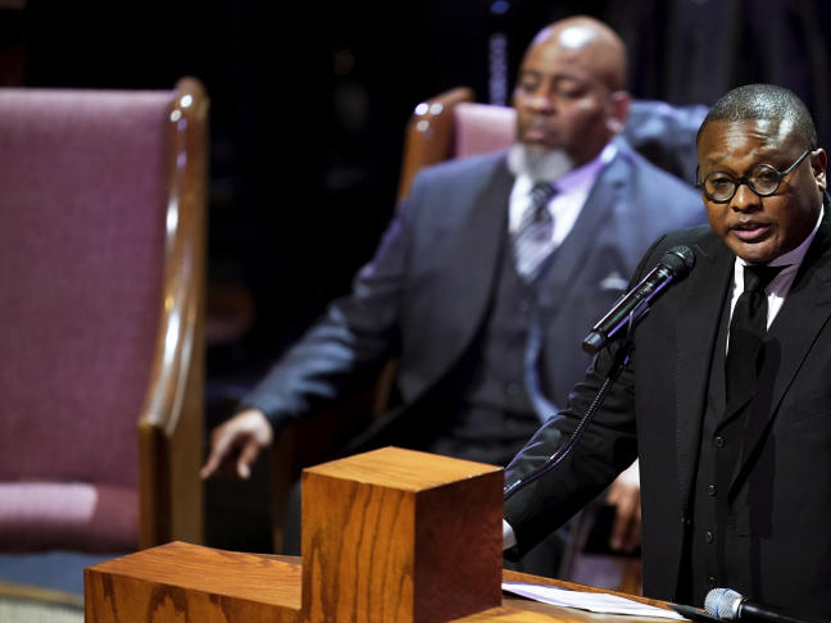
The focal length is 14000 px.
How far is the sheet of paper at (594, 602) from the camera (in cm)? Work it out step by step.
Edge pixels: (502, 590), (679, 614)
Actual span across the line of sight ≈ 23.9 cm
Span in the image = √((679 - 502)² + (614 - 590)²) = 179 px
Distance from the camera = focal length · actual span / span in the image = 14000 · 23.9 / 179 = 1869.3 cm
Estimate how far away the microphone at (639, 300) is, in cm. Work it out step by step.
Edge pixels: (691, 248), (587, 352)
Actual span across the line of sight ≈ 20.0 cm
Span in the image = √((691 - 587)² + (352 - 248)²) = 147 px
Distance from the camera = focal length · actual span / span in the image = 14000 · 20.0 / 147 = 1904.8 cm
